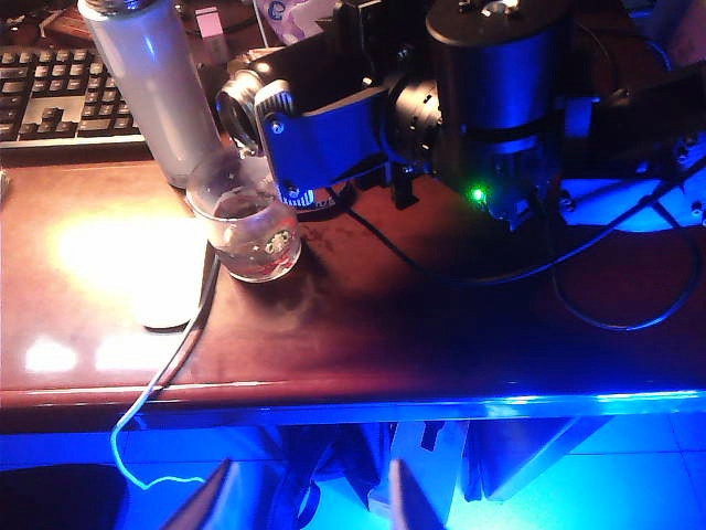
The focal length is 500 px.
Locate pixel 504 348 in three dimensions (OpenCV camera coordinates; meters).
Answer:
(0.114, 0.066, 0.402)

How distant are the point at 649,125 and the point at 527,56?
0.250 feet

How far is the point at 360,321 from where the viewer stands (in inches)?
16.48

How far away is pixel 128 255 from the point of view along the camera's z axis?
0.462 metres

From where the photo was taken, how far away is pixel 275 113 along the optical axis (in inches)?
10.96

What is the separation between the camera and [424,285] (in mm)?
437

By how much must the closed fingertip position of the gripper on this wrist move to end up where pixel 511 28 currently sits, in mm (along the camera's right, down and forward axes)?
(73, -140, 121)

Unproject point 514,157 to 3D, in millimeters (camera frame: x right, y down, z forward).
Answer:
(77, -55, 255)

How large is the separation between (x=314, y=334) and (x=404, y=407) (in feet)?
0.306

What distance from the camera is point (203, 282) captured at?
0.440 metres

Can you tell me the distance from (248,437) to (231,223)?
0.982 metres

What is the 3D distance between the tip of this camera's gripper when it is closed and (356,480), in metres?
1.072

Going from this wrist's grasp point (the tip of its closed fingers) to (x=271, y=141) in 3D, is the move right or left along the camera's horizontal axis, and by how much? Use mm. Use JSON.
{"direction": "left", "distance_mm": 43}

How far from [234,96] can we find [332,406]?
0.775 feet

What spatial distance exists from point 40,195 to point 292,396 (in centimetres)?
34.0

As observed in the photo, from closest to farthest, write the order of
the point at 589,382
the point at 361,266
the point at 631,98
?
the point at 631,98
the point at 589,382
the point at 361,266

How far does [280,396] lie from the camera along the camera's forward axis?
39.1 centimetres

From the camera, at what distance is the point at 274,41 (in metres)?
0.631

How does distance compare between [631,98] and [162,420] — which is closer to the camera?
[631,98]

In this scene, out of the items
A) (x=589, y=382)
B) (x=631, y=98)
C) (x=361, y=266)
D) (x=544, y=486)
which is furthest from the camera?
(x=544, y=486)

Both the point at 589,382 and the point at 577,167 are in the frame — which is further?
the point at 589,382

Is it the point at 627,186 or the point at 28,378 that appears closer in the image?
the point at 627,186

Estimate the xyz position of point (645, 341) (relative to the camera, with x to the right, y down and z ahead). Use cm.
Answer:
(22.6, 6.0, 40.2)

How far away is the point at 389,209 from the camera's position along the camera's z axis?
0.485 m

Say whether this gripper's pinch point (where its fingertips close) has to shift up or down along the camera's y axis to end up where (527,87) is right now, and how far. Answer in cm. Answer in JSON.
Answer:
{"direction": "up", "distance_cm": 12.0}

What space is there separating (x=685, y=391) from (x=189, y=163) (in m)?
0.465

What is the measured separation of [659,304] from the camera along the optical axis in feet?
1.379
